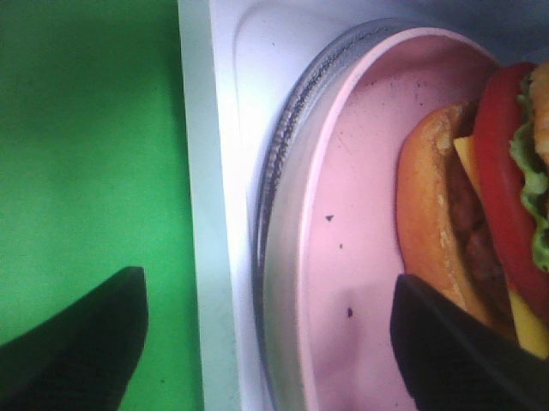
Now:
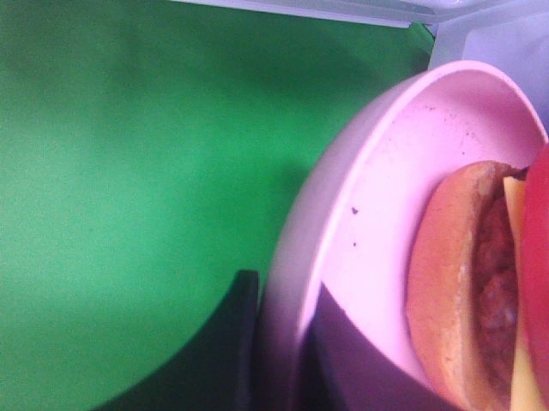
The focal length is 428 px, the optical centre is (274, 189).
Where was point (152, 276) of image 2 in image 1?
out of view
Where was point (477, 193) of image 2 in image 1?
moved
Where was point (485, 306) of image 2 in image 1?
moved
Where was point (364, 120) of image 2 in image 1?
moved
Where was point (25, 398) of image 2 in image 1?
out of view
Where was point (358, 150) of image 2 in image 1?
moved
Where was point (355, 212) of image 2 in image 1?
moved
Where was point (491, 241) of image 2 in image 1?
moved
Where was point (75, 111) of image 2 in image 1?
out of view
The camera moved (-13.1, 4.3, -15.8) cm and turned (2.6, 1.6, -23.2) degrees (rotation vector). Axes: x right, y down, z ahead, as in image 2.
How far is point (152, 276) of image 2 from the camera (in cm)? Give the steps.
Same point in image 1: out of view, so can't triangulate
Depth by eye: about 22.2 cm
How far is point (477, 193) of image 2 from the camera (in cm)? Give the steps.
Same point in image 1: it moved, so can't triangulate
Depth by eye: about 14.5 cm
